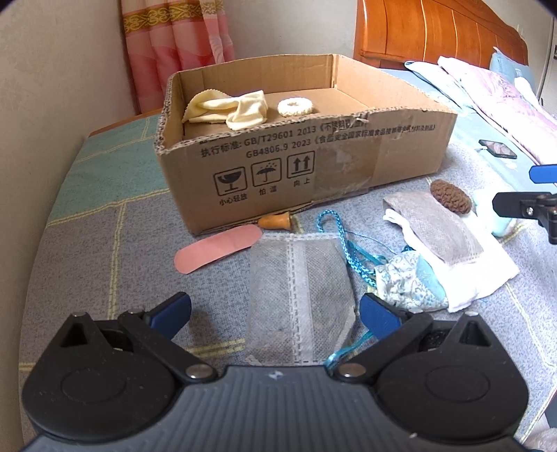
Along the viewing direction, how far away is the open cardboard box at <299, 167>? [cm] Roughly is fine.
roughly 17 cm

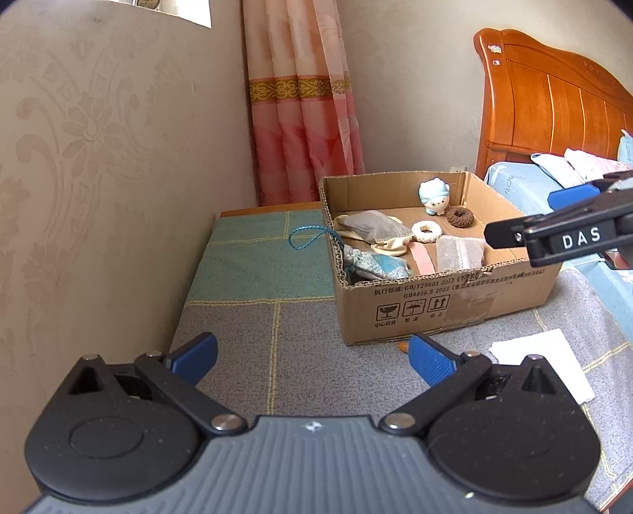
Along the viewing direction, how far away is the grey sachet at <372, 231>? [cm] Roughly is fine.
roughly 35 cm

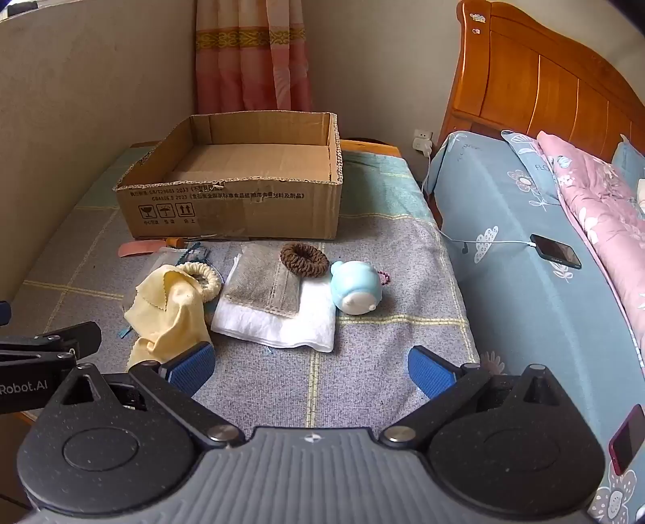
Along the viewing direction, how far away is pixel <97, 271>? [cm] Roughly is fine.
roughly 30 cm

